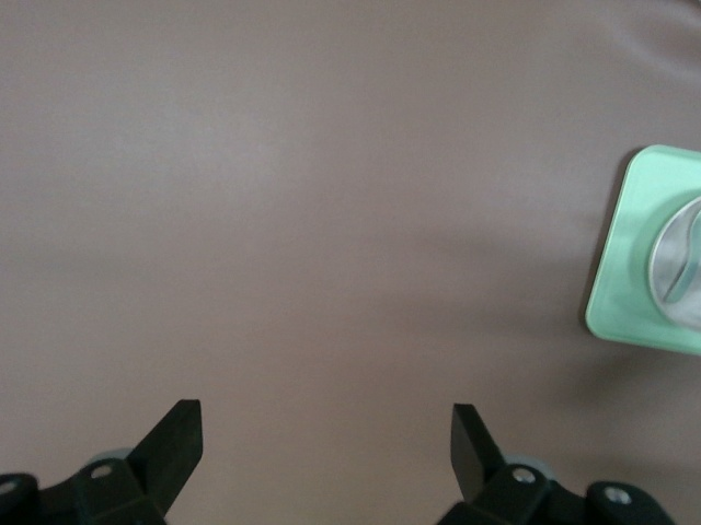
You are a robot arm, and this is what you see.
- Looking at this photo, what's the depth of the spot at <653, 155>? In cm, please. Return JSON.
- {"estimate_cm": 55.6}
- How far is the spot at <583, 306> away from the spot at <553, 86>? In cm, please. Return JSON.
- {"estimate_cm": 30.0}
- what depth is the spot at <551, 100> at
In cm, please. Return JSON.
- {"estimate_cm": 54.7}
